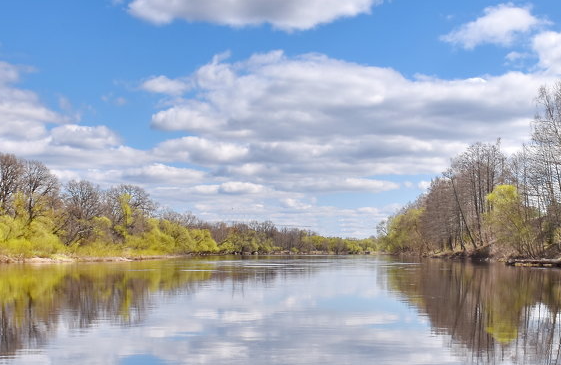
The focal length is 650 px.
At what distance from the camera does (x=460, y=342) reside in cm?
1274

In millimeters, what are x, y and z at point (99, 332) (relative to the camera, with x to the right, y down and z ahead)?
(-3934, 3335, 14742)

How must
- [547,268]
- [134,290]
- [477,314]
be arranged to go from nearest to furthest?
1. [477,314]
2. [134,290]
3. [547,268]

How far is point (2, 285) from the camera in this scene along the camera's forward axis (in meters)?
30.9

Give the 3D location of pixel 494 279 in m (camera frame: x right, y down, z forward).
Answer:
(12.34, 5.57, 36.10)

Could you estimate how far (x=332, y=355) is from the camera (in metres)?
11.3

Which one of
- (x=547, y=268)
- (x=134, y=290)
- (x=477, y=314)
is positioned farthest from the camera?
(x=547, y=268)

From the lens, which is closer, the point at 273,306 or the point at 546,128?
the point at 273,306

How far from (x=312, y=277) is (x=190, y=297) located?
54.3ft

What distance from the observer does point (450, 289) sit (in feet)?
92.9

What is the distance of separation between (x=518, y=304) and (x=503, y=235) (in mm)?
47313

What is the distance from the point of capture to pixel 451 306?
20183 millimetres

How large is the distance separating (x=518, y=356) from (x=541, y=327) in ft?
13.5

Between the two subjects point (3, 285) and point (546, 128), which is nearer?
point (3, 285)

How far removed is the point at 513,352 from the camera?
449 inches

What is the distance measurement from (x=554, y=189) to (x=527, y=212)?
19.9 feet

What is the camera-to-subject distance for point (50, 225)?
8128 centimetres

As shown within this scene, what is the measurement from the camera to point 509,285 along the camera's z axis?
3030cm

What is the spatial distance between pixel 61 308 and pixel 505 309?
527 inches

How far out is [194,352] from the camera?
1182 cm

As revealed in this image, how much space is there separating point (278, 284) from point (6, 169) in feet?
196

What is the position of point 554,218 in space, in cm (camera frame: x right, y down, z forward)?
(2654, 344, 6046)

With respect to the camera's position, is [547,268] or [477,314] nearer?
[477,314]
